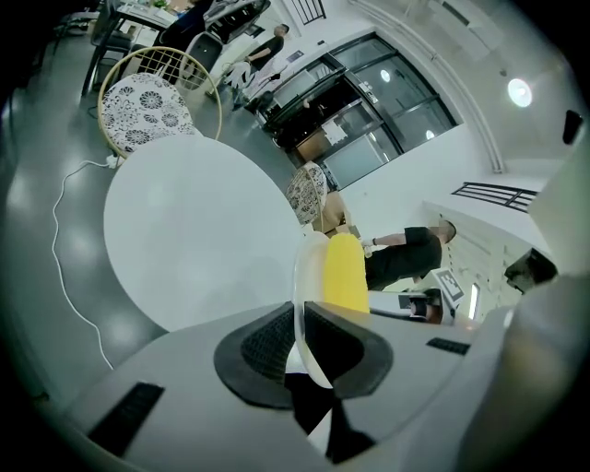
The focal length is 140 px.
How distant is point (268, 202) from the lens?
0.41 m

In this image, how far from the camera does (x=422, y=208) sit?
2.56 meters

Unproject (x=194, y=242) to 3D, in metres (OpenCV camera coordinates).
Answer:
(-0.154, 0.010, 0.182)

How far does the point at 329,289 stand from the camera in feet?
0.45

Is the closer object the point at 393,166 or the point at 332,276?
the point at 332,276

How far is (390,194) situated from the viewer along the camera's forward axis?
9.026 ft

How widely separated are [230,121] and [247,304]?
9.957 feet

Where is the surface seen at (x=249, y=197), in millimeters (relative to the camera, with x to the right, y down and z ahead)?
(-124, -100, 346)

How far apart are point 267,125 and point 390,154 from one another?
10.360 ft

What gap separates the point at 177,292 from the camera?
133mm

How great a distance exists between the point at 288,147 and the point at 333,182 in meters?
1.47

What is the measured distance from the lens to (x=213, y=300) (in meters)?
0.17

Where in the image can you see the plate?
(300,267)

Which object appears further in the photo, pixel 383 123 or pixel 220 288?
pixel 383 123

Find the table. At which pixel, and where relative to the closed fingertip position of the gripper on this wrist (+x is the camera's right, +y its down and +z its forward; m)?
(194, 235), offset (-0.166, -0.054, 0.077)

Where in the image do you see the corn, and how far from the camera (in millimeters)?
(346,271), 139 millimeters

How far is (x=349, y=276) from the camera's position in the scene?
0.451ft

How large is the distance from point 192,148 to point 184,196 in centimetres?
14.0

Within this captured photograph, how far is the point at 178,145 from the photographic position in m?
0.21

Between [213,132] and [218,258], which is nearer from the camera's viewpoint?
[218,258]
